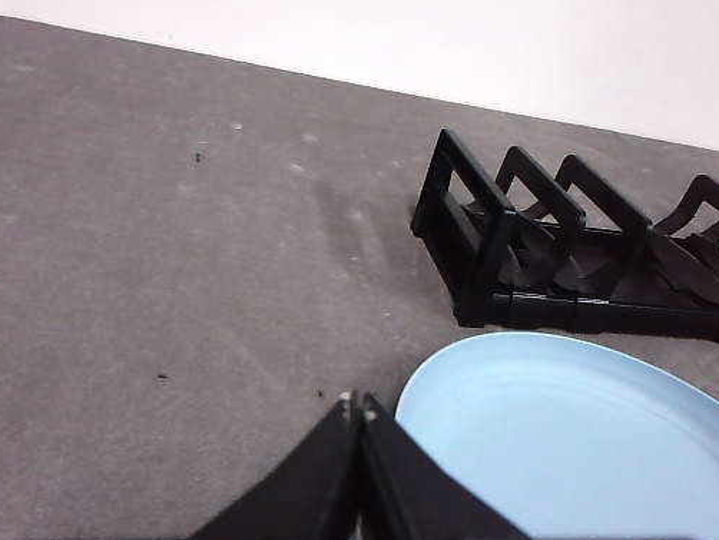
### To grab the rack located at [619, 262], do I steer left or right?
Right

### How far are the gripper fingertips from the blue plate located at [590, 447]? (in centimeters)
Roughly 22.7cm

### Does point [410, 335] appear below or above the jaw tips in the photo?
Above

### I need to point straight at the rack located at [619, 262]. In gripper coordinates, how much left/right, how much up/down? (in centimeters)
16.2cm to the right, then 5.7cm down

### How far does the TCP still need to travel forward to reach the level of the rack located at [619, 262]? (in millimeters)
Roughly 268mm

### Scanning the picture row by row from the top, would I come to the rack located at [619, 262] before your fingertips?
Yes

